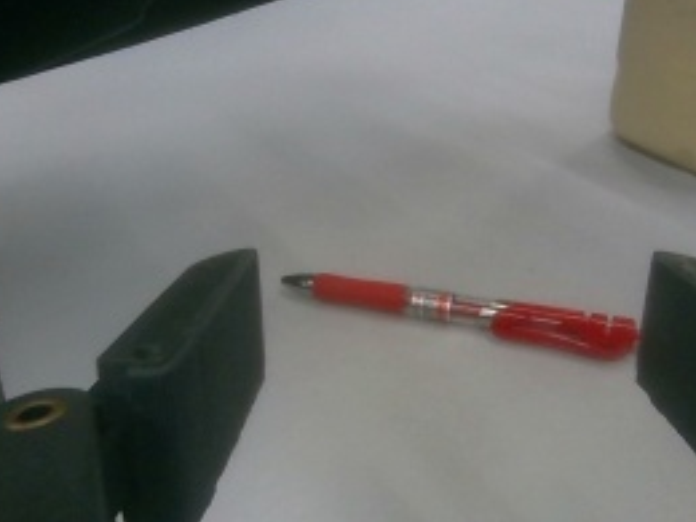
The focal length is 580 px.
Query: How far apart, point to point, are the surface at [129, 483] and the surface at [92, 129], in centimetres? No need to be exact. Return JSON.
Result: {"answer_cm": 37}
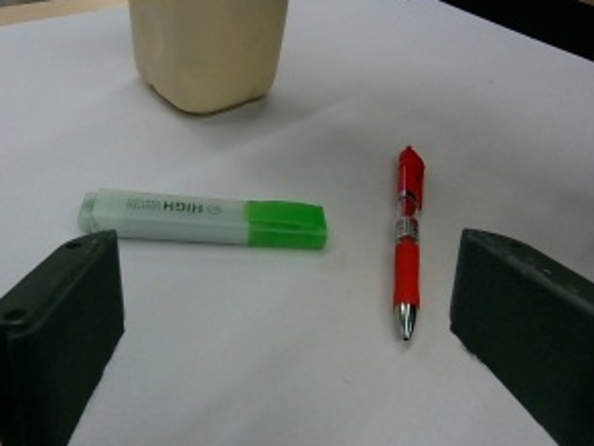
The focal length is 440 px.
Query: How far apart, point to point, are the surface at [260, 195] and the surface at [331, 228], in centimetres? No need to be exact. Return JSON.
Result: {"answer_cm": 4}
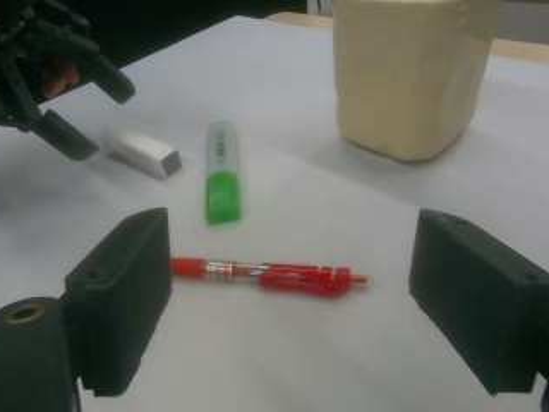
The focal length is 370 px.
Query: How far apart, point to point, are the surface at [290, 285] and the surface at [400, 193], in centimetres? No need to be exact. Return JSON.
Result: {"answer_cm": 11}
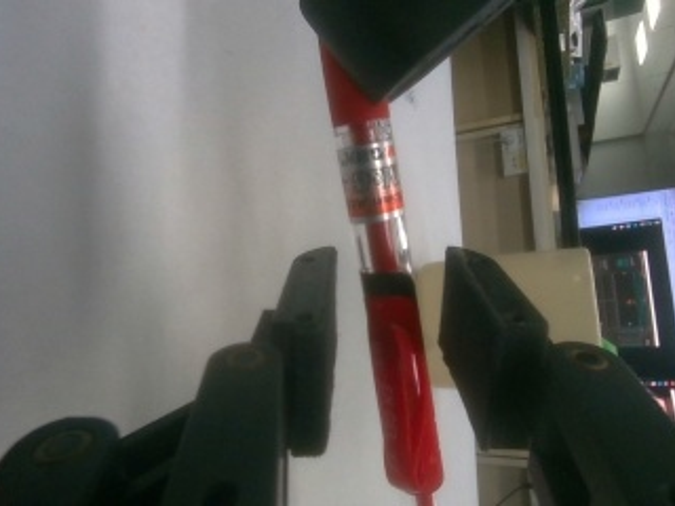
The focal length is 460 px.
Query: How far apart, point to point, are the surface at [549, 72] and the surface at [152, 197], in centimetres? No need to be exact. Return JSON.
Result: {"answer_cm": 129}
